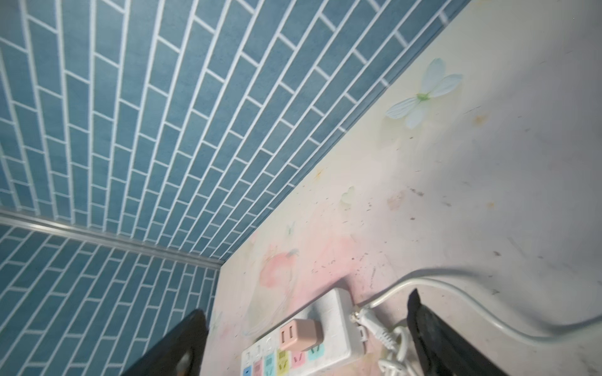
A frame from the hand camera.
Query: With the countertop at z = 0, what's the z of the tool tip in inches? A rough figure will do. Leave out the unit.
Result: 8
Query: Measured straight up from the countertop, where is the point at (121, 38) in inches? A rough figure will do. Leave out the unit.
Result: 17
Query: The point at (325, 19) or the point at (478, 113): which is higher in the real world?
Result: point at (325, 19)
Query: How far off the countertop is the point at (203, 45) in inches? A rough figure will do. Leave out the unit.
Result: 12
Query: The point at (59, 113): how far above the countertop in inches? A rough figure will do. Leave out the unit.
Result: 20
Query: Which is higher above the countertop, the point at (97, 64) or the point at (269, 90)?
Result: point at (97, 64)
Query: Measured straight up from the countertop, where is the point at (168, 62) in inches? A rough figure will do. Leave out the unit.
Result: 14
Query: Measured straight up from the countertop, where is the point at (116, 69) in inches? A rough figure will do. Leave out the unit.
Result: 17
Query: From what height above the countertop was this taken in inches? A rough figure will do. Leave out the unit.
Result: 10
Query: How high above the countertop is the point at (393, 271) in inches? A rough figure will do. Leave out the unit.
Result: 0
